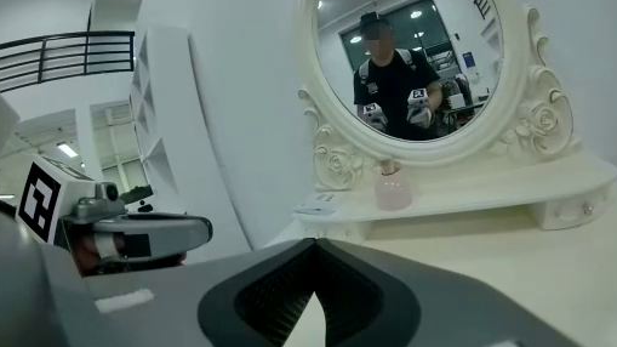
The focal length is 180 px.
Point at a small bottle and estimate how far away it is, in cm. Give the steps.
Position in the image: (390, 188)
Edges: (393, 160), (393, 210)
Size in the image = 210 - 160 = 50 px
Real size ~ 10.1 cm
Depth = focal length * real size / size in the image = 180 * 10.1 / 50 = 36.4 cm
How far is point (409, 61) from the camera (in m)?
0.381
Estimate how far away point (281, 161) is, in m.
0.660
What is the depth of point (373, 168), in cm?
45.5
